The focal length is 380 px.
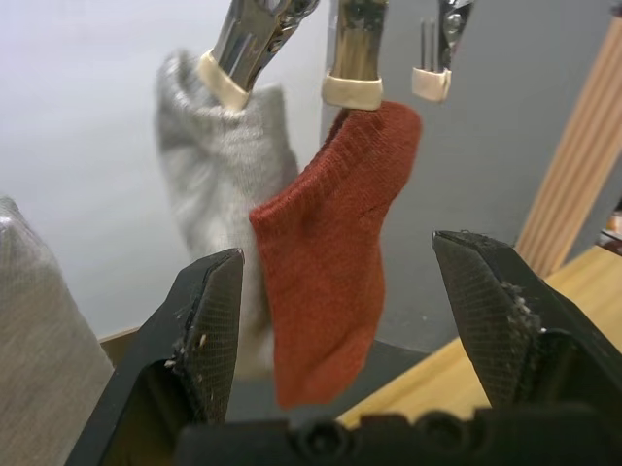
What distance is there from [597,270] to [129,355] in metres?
0.462

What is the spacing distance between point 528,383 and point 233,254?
70mm

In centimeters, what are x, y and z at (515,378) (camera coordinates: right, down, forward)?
(3.4, 2.6, 6.6)

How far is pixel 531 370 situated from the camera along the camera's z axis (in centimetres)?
6.5

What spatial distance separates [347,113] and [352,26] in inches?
1.12

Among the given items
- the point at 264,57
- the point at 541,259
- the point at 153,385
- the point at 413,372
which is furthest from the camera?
the point at 541,259

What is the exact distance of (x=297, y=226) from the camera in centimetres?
14.8

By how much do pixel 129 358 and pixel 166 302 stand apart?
0.013 metres

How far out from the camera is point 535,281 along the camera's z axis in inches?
2.80

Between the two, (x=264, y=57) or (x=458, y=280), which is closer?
(x=458, y=280)

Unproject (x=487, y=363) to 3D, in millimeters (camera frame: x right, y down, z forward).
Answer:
(34, 26, 76)

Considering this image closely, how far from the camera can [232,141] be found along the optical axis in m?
0.148

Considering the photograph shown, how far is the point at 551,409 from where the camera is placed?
0.053m

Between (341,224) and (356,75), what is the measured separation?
56 millimetres

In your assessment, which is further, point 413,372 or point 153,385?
point 413,372

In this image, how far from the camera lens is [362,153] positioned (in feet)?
0.476

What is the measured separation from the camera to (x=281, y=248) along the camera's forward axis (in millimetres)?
149

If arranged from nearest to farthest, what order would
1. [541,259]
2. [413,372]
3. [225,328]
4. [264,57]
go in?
[225,328] → [264,57] → [413,372] → [541,259]

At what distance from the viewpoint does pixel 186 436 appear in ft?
0.173

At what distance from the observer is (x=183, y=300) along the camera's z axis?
0.242 feet

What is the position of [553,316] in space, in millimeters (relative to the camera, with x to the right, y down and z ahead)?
(39, 14, 64)
